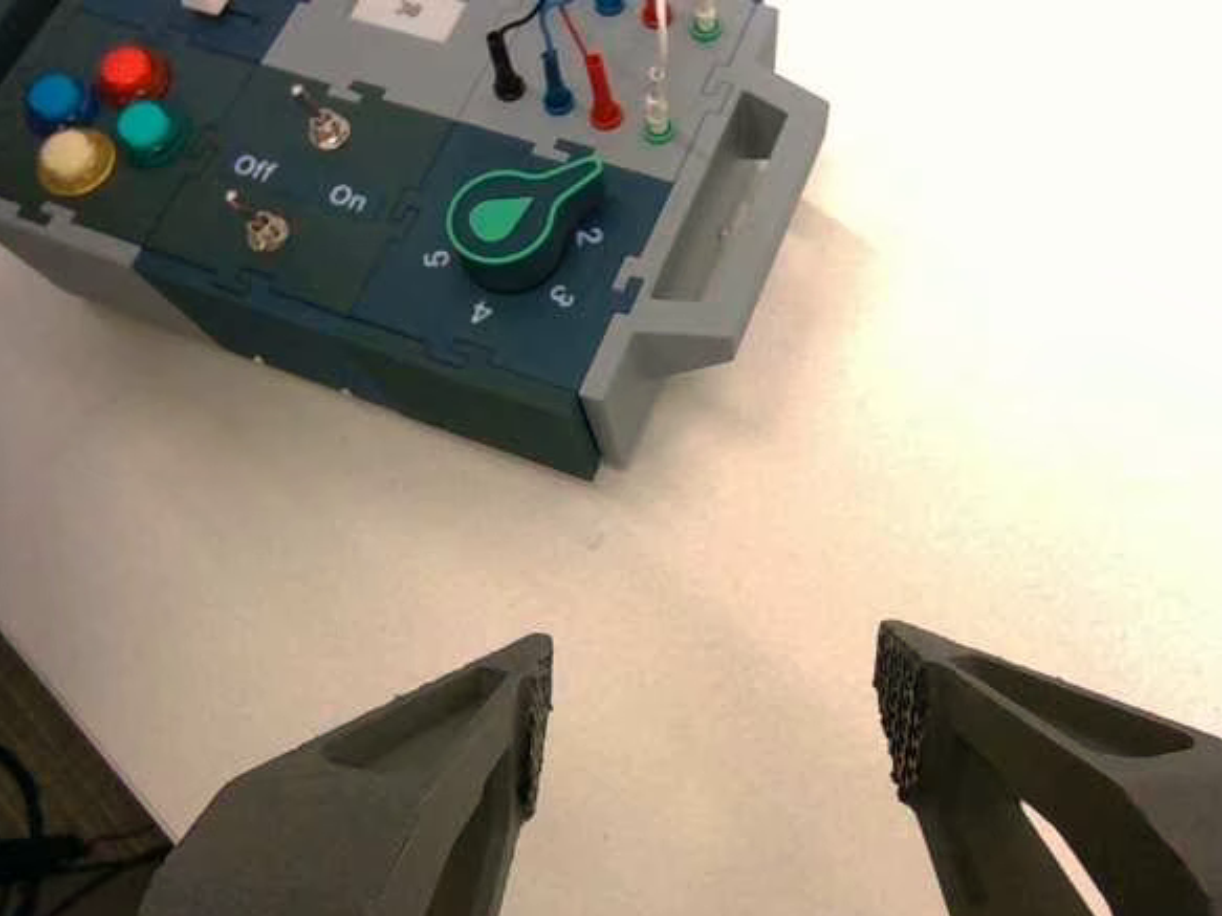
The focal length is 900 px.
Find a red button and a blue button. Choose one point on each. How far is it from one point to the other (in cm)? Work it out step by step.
Red button: pixel (137, 72), depth ≈ 38.8 cm
Blue button: pixel (57, 103), depth ≈ 38.7 cm
Gap across the image ≈ 3.7 cm
Depth gap = 38.8 - 38.7 = 0.1 cm
Straight-line distance = √(gap across the image² + depth gap²) = √(3.7² + 0.1²) = 3.7 cm
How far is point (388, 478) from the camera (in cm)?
42.0
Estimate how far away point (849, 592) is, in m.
0.389
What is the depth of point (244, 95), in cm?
39.0
